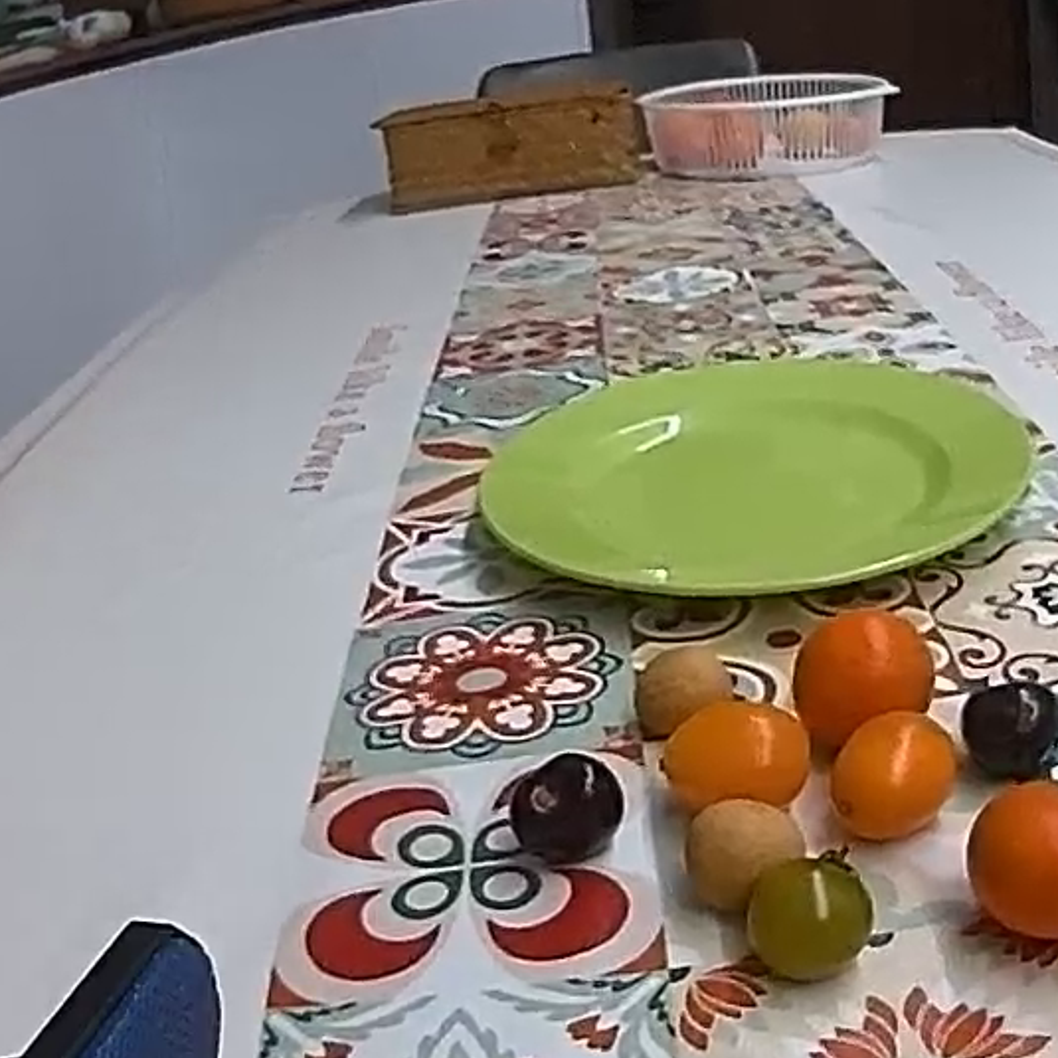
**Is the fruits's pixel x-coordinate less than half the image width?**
No

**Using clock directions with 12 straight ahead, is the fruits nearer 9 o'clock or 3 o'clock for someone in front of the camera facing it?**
9 o'clock

